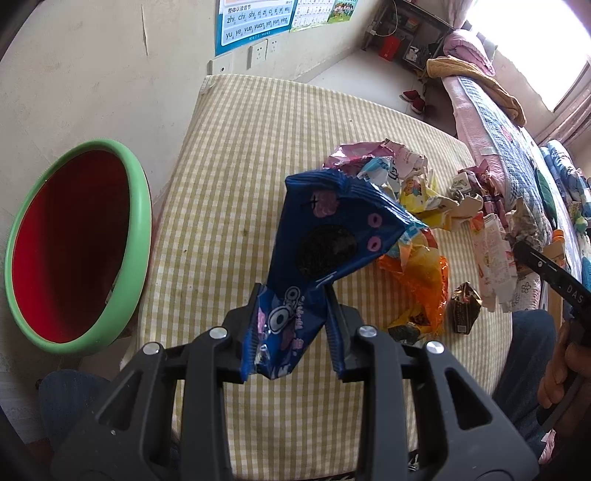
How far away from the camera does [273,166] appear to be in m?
0.25

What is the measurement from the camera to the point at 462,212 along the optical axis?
0.603 ft

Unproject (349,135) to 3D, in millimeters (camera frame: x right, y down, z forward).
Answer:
(78, -137, 295)

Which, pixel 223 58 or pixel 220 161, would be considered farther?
pixel 223 58

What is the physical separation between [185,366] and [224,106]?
311mm

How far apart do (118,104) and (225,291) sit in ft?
1.33

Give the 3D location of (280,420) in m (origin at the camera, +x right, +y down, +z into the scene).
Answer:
(-0.012, 0.164, 0.148)

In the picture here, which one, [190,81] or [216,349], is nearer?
[216,349]

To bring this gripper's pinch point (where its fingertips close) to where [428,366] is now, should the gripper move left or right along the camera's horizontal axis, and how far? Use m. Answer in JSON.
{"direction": "right", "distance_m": 0.043}

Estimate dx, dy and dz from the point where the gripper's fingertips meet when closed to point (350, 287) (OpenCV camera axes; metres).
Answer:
(0.055, 0.019, 0.079)

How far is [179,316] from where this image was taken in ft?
0.55

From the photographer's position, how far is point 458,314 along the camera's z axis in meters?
0.20

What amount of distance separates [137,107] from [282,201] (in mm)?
392

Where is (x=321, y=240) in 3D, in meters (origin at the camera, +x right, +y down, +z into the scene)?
(0.012, 0.004, 0.103)

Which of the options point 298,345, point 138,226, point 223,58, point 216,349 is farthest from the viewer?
point 223,58

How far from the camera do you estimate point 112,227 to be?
300mm

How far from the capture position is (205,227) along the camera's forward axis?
204 millimetres

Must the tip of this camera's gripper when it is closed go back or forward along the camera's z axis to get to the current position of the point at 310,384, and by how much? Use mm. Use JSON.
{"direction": "forward", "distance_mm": 38}

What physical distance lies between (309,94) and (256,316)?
1.140ft

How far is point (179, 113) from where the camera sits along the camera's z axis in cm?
46.3

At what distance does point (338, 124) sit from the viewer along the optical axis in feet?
0.98

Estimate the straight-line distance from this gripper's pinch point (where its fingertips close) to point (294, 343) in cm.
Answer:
3.6

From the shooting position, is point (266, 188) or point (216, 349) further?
point (266, 188)

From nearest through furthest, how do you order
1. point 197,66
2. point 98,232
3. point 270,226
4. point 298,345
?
point 298,345 < point 270,226 < point 98,232 < point 197,66

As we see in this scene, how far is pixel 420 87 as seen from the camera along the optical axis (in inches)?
59.90

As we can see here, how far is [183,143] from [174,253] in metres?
0.14
